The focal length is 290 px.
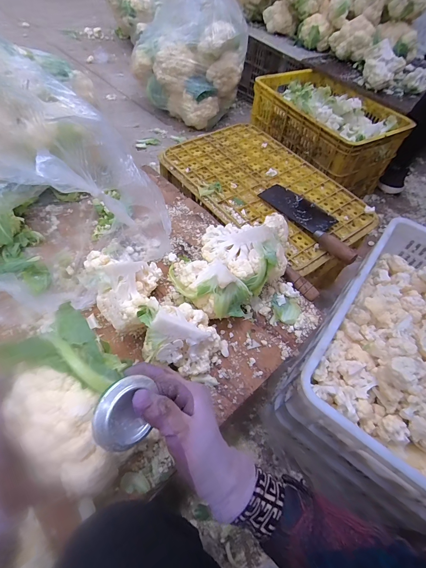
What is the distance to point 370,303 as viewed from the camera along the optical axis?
0.579 metres

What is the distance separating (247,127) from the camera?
35.22 inches

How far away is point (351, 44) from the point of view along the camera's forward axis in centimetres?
134.7

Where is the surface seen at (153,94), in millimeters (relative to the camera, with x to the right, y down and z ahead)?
(-296, -937, 1430)

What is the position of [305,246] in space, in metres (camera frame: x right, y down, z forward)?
(0.202, -0.082, 0.628)

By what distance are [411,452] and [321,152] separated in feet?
3.070

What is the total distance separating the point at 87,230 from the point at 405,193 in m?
1.558

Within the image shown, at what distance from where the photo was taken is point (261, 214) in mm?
675

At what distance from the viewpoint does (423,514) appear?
46.4 cm

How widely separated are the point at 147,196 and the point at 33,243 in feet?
0.876

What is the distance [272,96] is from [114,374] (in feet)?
3.964

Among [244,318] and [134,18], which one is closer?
[244,318]

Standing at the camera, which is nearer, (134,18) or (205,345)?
(205,345)

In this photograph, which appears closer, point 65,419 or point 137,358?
point 65,419

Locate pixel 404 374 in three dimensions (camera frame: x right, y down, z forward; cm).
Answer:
(30.5, 14.4, 46.0)

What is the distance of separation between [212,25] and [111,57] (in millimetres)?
1092

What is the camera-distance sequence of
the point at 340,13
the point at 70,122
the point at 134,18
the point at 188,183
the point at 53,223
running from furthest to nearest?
the point at 134,18, the point at 340,13, the point at 188,183, the point at 53,223, the point at 70,122

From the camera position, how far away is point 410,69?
137.0 centimetres

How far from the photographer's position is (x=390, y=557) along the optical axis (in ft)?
0.817

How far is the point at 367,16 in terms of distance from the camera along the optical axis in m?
1.340

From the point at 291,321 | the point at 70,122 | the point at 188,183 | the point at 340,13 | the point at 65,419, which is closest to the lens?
the point at 65,419

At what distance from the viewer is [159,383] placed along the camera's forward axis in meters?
0.280

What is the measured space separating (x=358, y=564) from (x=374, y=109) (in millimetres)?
1493
